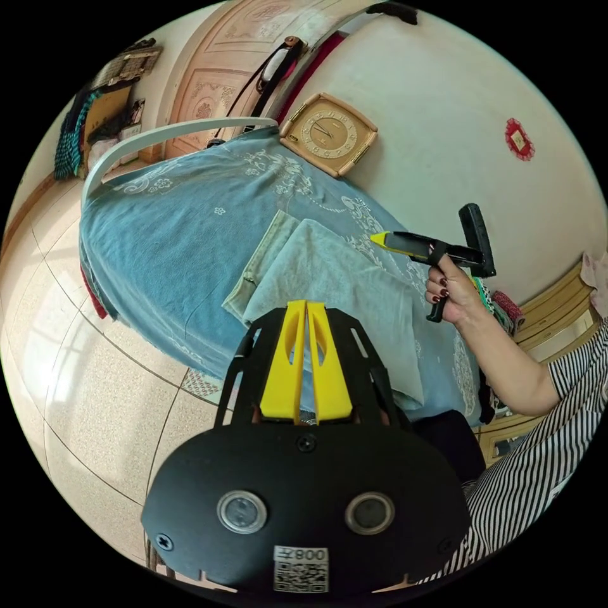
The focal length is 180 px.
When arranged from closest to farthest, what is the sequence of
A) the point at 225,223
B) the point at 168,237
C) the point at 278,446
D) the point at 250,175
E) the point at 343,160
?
the point at 278,446
the point at 168,237
the point at 225,223
the point at 250,175
the point at 343,160

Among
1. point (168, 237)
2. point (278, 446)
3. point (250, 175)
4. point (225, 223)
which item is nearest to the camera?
point (278, 446)

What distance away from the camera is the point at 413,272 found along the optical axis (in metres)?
0.72

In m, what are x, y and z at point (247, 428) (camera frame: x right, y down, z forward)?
(-0.020, 0.040, 0.051)

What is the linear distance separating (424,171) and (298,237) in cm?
100.2

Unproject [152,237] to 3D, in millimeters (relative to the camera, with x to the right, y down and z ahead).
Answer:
(-257, -122, 217)

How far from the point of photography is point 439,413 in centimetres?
46.9

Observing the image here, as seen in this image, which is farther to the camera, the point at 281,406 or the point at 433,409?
the point at 433,409

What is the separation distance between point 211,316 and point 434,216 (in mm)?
1284

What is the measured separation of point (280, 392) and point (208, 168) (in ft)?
1.87

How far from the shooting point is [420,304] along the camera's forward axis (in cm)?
62.3

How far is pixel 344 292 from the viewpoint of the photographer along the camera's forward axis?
1.141 ft

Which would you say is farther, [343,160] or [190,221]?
[343,160]

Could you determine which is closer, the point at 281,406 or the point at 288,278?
the point at 281,406

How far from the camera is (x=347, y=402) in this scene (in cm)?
6.4

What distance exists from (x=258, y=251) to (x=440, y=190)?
1.15 metres

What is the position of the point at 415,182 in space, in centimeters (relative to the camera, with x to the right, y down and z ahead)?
(63.5, -74.0, 74.9)

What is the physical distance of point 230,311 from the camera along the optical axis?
235mm

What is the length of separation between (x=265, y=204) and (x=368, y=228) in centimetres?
44.4

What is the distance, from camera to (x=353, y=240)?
53.9 centimetres

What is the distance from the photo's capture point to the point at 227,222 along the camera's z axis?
309mm

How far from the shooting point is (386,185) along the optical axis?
0.83 meters

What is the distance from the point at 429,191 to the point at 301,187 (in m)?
0.83
